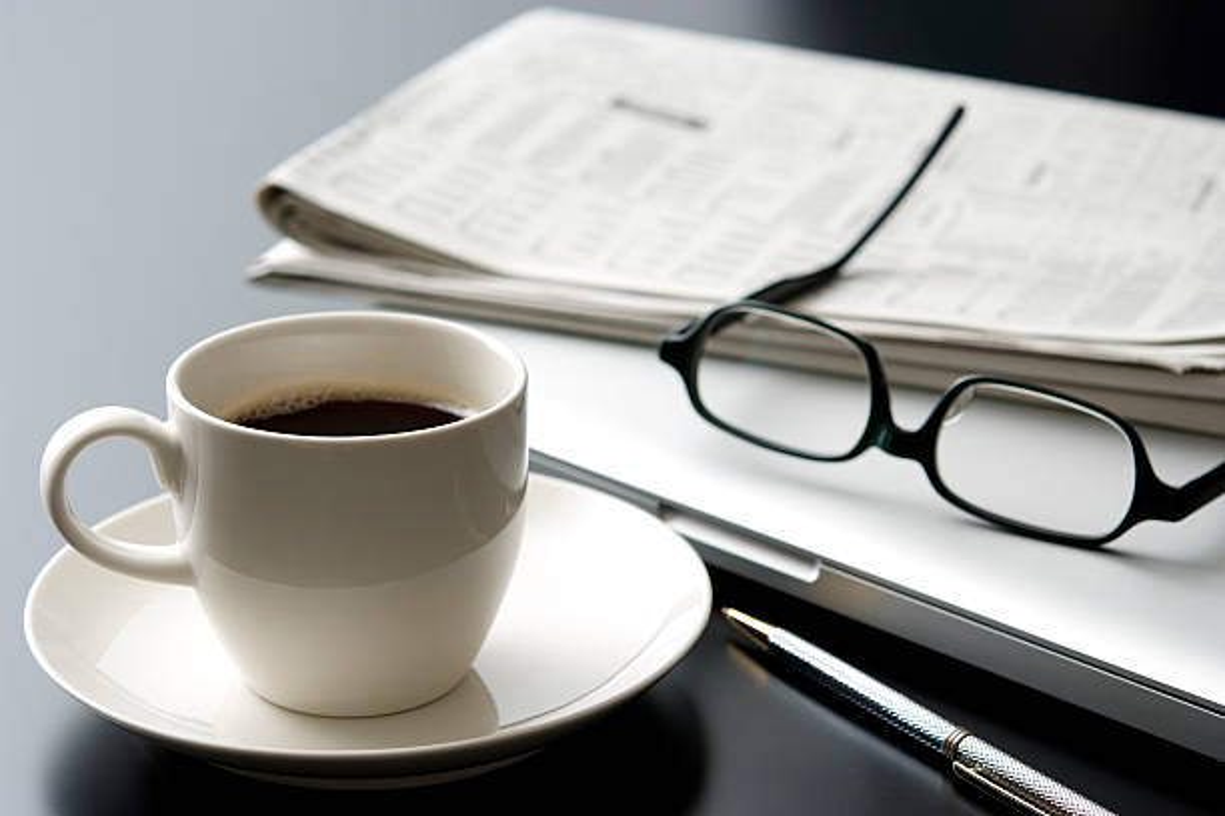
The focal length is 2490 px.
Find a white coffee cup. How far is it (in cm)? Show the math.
Location: (331, 509)
Opposite edges: (47, 449), (515, 545)
Apparent size = sqrt((515 - 47)^2 + (545 - 449)^2) = 478 px
Actual size: about 10.1 cm
Depth = focal length * actual size / apparent size = 2490 * 10.1 / 478 = 52.6 cm
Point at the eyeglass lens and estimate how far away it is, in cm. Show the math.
Location: (785, 383)
Opposite edges: (705, 345), (867, 421)
Apparent size = sqrt((867 - 705)^2 + (421 - 345)^2) = 179 px
Actual size: about 5.1 cm
Depth = focal length * actual size / apparent size = 2490 * 5.1 / 179 = 70.9 cm
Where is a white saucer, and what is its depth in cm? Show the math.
Location: (495, 717)
Opposite edges: (57, 681), (705, 621)
Apparent size = sqrt((705 - 57)^2 + (681 - 621)^2) = 651 px
Actual size: about 14.5 cm
Depth = focal length * actual size / apparent size = 2490 * 14.5 / 651 = 55.5 cm
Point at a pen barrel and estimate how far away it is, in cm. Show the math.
Location: (865, 693)
Opposite edges: (771, 637), (945, 739)
Apparent size = sqrt((945 - 771)^2 + (739 - 637)^2) = 202 px
Actual size: about 4.5 cm
Depth = focal length * actual size / apparent size = 2490 * 4.5 / 202 = 55.5 cm
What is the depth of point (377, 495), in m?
0.514
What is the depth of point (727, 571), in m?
0.615
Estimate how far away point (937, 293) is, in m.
0.740
